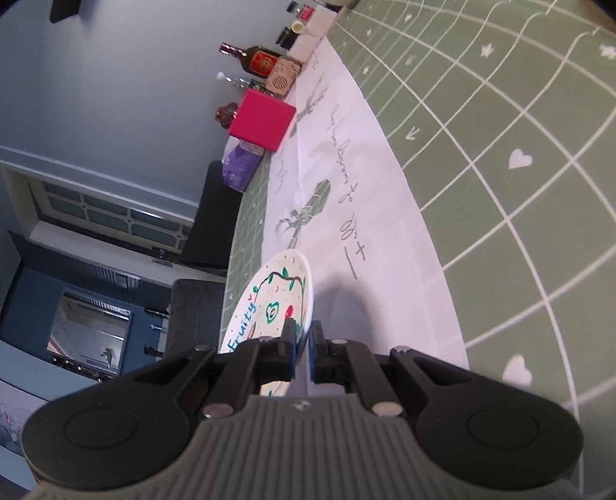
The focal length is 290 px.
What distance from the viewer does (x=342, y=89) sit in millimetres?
368

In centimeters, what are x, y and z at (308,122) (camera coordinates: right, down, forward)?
(0.9, -23.5, 45.8)

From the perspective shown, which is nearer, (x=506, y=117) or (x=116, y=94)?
(x=506, y=117)

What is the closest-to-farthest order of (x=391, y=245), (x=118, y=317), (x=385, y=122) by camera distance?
(x=391, y=245)
(x=385, y=122)
(x=118, y=317)

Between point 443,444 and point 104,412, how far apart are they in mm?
72

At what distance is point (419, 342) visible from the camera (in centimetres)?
15.0

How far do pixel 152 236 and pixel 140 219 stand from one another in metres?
0.210

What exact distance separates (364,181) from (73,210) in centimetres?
206.9

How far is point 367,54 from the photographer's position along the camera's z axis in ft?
1.063

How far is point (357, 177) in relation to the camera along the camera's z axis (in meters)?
0.263

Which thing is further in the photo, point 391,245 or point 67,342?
point 67,342

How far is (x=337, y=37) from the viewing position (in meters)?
0.477

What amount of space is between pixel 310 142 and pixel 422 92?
0.761 feet

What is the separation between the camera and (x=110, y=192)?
116.4 centimetres

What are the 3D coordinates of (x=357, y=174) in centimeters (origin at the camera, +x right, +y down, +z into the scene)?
(5.2, -8.1, 26.4)

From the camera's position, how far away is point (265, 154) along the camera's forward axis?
28.25 inches

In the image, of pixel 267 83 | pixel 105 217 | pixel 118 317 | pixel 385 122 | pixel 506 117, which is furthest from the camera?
pixel 118 317

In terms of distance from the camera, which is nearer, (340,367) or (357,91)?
(340,367)

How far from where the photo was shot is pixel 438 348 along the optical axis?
0.137 m

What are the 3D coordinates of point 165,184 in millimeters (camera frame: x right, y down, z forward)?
(-629, -342, 1176)

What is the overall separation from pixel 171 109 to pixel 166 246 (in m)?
1.204

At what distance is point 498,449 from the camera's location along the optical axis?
37 millimetres

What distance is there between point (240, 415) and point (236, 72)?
0.987 metres
